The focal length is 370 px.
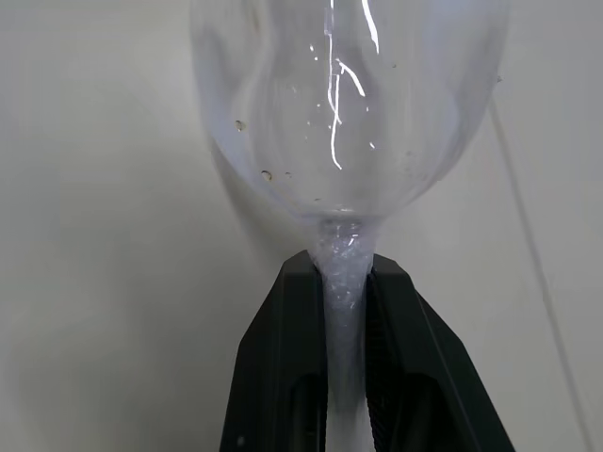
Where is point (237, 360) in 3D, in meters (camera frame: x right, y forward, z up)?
(-0.010, 0.063, -0.023)

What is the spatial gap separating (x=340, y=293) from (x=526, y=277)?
0.157 meters

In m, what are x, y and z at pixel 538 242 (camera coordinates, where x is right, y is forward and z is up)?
(0.128, 0.195, -0.009)

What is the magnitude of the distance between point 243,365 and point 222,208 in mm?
62

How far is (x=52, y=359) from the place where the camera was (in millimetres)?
95

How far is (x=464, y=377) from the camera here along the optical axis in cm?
6.1

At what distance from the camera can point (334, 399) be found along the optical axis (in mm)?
76

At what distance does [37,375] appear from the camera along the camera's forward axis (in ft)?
0.305

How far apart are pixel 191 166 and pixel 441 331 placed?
0.083 metres

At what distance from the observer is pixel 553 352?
193 mm

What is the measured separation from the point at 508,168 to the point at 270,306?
6.59 inches

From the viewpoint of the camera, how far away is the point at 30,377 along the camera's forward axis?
0.092m

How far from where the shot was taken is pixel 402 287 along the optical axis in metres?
0.072

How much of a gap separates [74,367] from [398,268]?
0.279 feet

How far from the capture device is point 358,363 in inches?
3.00

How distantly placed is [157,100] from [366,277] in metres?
0.081

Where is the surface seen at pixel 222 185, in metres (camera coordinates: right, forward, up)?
(-0.023, 0.115, 0.012)

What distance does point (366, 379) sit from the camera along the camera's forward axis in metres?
0.074
